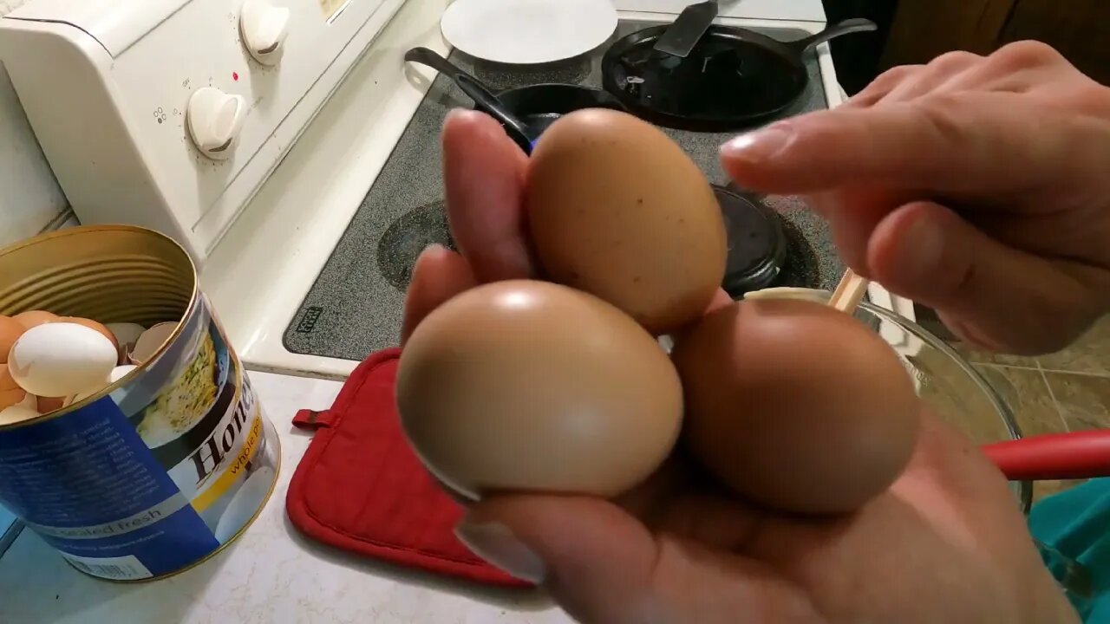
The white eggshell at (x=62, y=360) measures 4 cm across.
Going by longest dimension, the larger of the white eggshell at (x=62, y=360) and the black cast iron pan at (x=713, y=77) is the black cast iron pan.
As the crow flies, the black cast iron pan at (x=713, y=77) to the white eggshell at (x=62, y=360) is 77 cm.
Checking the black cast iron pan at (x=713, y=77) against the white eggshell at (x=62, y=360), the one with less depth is the white eggshell.
